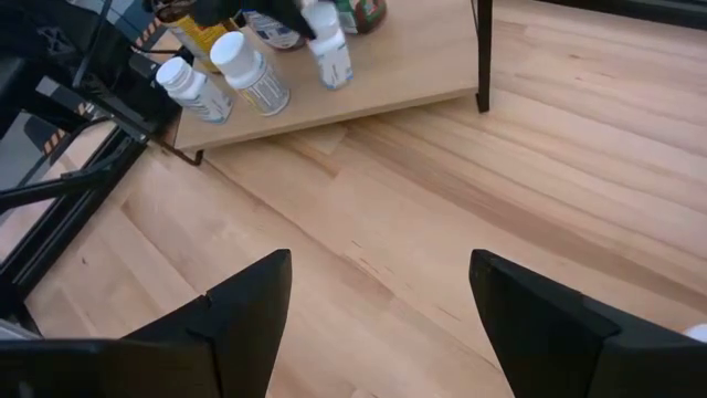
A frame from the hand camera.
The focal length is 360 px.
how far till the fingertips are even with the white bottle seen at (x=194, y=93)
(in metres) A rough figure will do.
About 0.35 m.

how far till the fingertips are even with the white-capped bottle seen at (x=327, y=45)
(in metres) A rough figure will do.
About 0.31 m.

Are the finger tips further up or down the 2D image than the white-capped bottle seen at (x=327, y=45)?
The finger tips are further down in the 2D image.

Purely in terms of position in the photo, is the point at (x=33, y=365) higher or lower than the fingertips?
The point at (x=33, y=365) is lower in the photo.

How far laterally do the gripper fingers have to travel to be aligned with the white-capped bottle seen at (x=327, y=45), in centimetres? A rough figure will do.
4 cm to the left, more or less.

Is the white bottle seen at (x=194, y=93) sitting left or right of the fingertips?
I'm going with left.

